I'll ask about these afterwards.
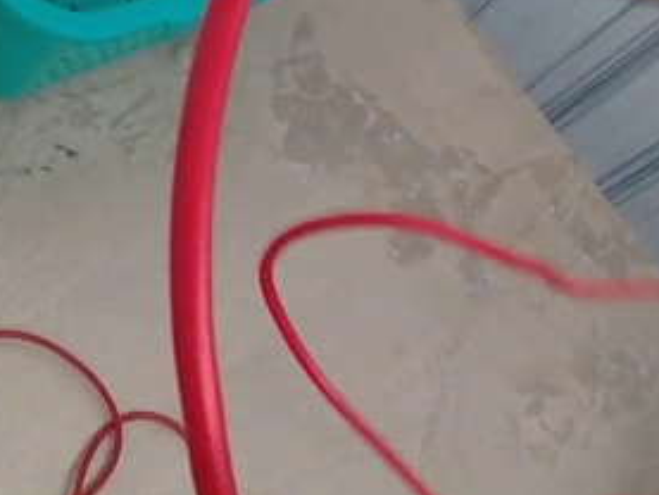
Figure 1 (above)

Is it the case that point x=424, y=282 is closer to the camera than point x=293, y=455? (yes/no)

No.

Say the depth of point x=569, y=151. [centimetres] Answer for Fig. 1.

~69.2 centimetres.

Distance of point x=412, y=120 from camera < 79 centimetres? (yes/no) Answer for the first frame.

Yes.

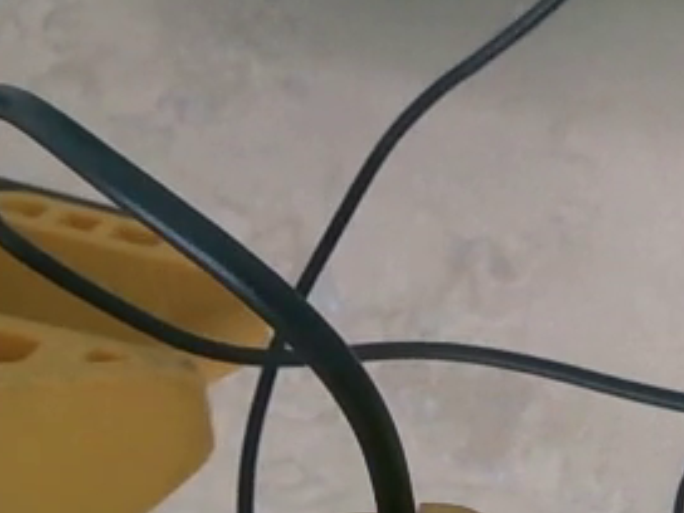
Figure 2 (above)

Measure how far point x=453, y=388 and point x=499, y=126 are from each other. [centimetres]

~10.4 centimetres.

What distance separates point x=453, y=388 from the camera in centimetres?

~38.2 centimetres.

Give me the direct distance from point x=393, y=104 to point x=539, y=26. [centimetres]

~7.2 centimetres.

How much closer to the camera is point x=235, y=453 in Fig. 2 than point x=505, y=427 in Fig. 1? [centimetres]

8.1 centimetres.

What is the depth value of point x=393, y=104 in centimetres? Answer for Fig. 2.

~42.0 centimetres.

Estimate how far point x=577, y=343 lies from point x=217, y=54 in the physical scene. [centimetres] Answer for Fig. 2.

~24.1 centimetres.

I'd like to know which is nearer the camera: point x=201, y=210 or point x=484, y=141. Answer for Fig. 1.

Point x=201, y=210.

